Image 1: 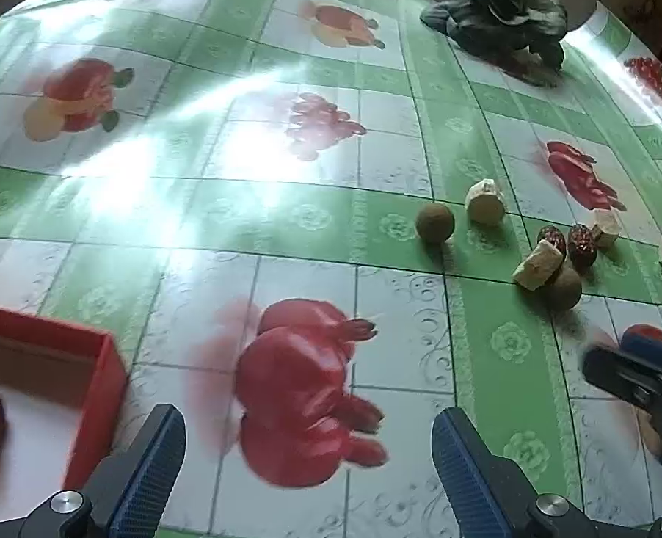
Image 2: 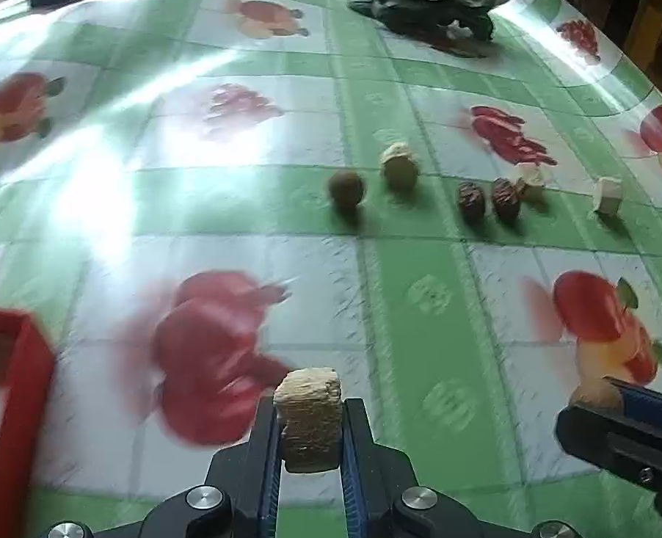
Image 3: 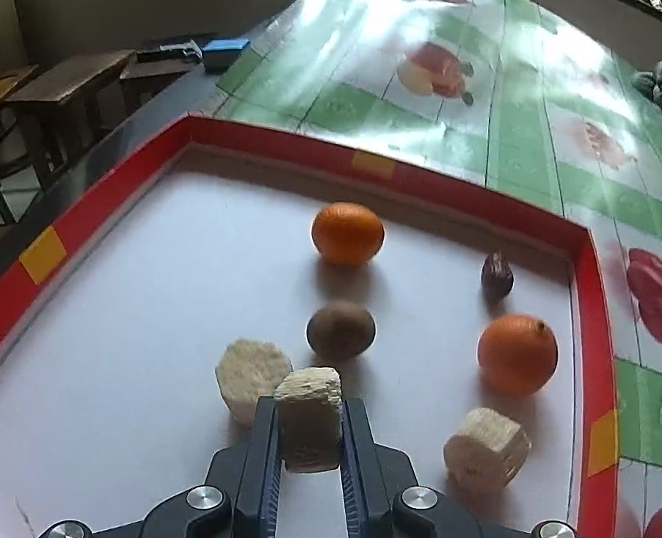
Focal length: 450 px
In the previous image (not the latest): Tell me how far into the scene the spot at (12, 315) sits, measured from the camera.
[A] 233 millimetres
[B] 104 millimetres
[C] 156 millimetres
[C]
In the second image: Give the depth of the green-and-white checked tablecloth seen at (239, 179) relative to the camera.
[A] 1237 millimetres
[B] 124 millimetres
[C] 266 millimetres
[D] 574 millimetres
[C]
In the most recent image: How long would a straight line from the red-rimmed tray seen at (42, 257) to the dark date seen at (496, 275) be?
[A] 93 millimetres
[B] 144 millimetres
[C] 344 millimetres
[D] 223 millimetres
[D]
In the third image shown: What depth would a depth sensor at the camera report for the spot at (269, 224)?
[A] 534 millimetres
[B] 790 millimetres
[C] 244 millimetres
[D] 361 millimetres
[C]
